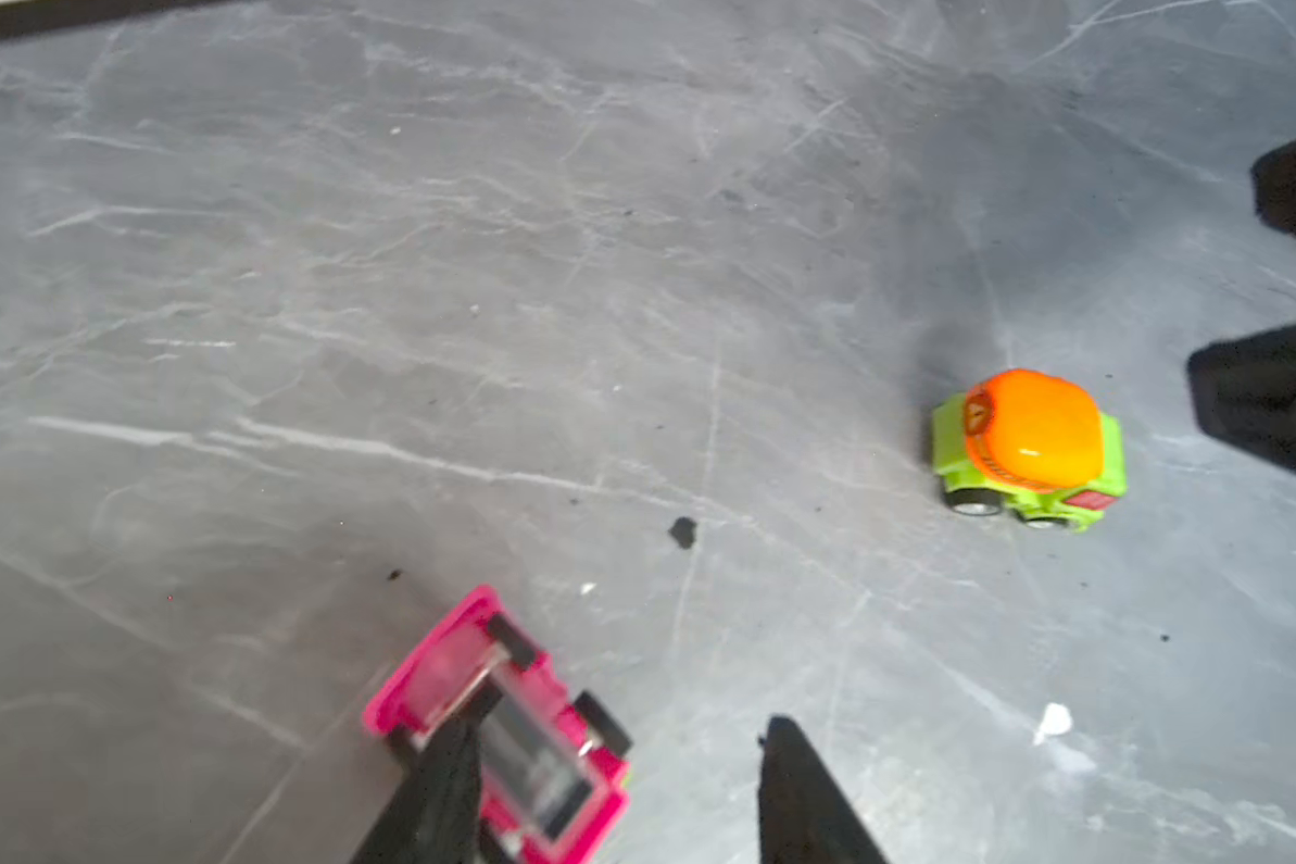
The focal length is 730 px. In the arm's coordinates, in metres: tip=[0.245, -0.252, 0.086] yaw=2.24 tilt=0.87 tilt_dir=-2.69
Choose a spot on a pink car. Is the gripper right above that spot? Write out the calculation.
Pink car: pixel (504, 748)
Where the gripper would land: (553, 732)
Offset right in the image ≈ -0.008 m
Offset up in the image ≈ -0.002 m
Image right, in the arm's axes = (cos(yaw), sin(yaw)) = (cos(2.24), sin(2.24)) = (-0.620, 0.784)
Image up, in the arm's axes = (-sin(yaw), cos(yaw)) = (-0.784, -0.620)
Move = offset right × image right + offset up × image up = -0.008 × (-0.620, 0.784) + (-0.002) × (-0.784, -0.620) = (0.007, -0.005) m
Goal = tip + move = (0.245, -0.252) + (0.007, -0.005) = (0.252, -0.257) m
Length of the move = √(0.007² + (-0.005)²) = 0.009 m
Lined up (within 0.02 m)? 0.009 < 0.02, so yes
